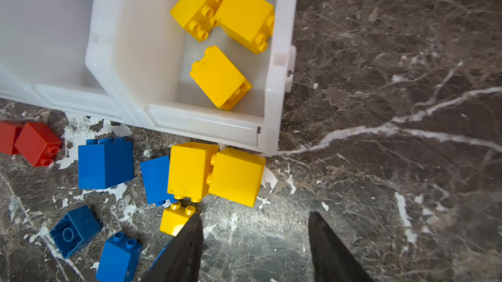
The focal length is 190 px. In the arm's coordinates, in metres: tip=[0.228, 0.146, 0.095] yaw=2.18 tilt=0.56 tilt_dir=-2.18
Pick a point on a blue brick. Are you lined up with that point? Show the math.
Blue brick: at (121, 253)
Spot straight below the gripper: (272, 176)
Error right in the image ≈ -0.148 m
Error up in the image ≈ -0.074 m
Image right, in the arm's axes = (cos(yaw), sin(yaw)) = (cos(2.18), sin(2.18)) = (-0.572, 0.820)
Image up, in the arm's axes = (-sin(yaw), cos(yaw)) = (-0.820, -0.572)
Move = error right * image right + error up * image up = -0.148 * (-0.572, 0.820) + (-0.074) * (-0.820, -0.572) = (0.145, -0.079) m
New position = tip + move = (0.228, 0.146) + (0.145, -0.079) = (0.373, 0.067) m
Distance to move = sqrt(0.145^2 + (-0.079)^2) = 0.165 m
Lined up (within 0.02 m)? 0.165 >= 0.02, so no
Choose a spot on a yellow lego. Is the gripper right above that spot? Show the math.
Yellow lego: at (193, 11)
Spot straight below the gripper: (272, 176)
Error right in the image ≈ -0.060 m
Error up in the image ≈ 0.134 m
Image right, in the arm's axes = (cos(yaw), sin(yaw)) = (cos(2.18), sin(2.18)) = (-0.572, 0.820)
Image up, in the arm's axes = (-sin(yaw), cos(yaw)) = (-0.820, -0.572)
Move = error right * image right + error up * image up = -0.060 * (-0.572, 0.820) + 0.134 * (-0.820, -0.572) = (-0.076, -0.126) m
New position = tip + move = (0.228, 0.146) + (-0.076, -0.126) = (0.152, 0.020) m
Distance to move = sqrt((-0.076)^2 + (-0.126)^2) = 0.147 m
Lined up (within 0.02 m)? 0.147 >= 0.02, so no
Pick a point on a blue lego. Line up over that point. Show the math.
Blue lego: at (77, 228)
Spot straight below the gripper: (272, 176)
Error right in the image ≈ -0.192 m
Error up in the image ≈ -0.051 m
Image right, in the arm's axes = (cos(yaw), sin(yaw)) = (cos(2.18), sin(2.18)) = (-0.572, 0.820)
Image up, in the arm's axes = (-sin(yaw), cos(yaw)) = (-0.820, -0.572)
Move = error right * image right + error up * image up = -0.192 * (-0.572, 0.820) + (-0.051) * (-0.820, -0.572) = (0.152, -0.128) m
New position = tip + move = (0.228, 0.146) + (0.152, -0.128) = (0.380, 0.018) m
Distance to move = sqrt(0.152^2 + (-0.128)^2) = 0.199 m
Already lined up (within 0.02 m)? 0.199 >= 0.02, so no
